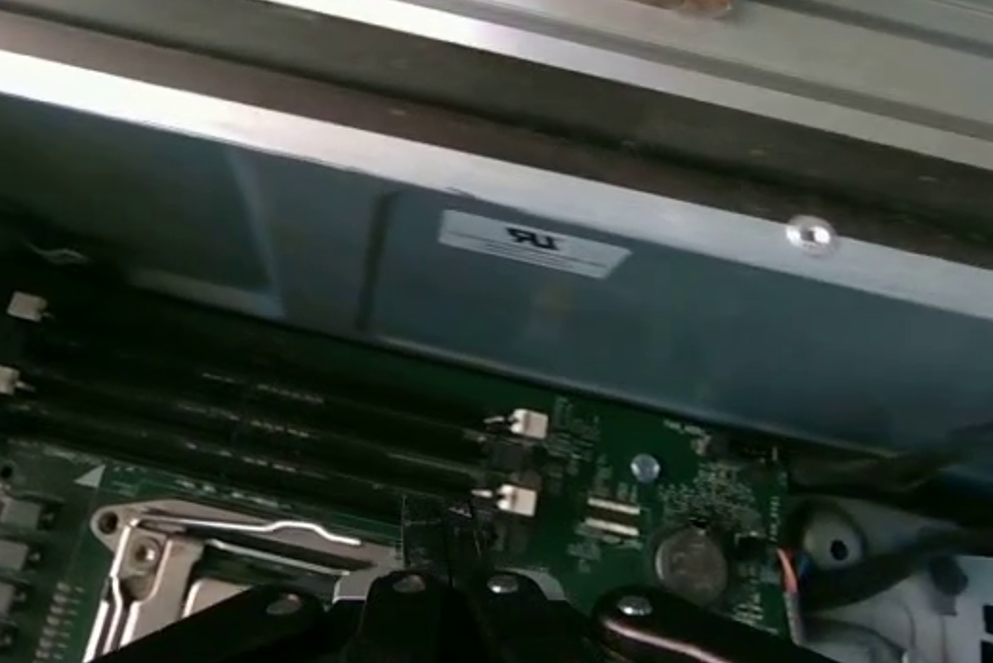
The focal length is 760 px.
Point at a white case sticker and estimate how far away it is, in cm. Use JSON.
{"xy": [464, 232], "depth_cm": 12.9}
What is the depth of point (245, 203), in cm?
15.1
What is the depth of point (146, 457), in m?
0.212
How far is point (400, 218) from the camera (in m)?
0.130
